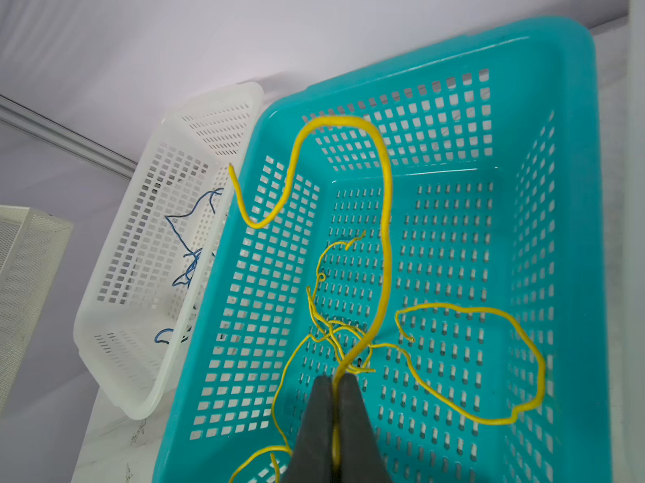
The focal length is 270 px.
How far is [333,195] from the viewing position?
1.085 ft

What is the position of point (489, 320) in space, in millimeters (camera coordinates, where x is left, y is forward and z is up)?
(-131, 209, -58)

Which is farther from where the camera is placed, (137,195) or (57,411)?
(57,411)

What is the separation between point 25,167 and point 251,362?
0.562m

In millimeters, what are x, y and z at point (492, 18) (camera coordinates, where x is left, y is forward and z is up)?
(-163, 248, 200)

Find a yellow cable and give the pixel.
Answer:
[386,234]

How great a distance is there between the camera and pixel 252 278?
274 millimetres

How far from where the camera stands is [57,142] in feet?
1.711

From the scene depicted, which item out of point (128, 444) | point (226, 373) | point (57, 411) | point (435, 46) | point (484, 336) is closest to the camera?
point (435, 46)

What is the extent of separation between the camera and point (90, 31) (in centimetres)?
32.6

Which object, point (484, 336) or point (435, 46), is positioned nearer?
point (435, 46)

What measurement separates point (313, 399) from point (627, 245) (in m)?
0.136

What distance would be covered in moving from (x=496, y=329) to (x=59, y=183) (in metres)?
0.735

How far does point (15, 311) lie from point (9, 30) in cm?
33.1

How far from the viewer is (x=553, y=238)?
0.431ft

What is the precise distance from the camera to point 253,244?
272 mm

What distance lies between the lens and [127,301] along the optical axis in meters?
0.436

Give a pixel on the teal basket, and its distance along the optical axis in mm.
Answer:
(596, 209), 114 mm

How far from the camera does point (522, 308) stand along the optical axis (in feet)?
0.566
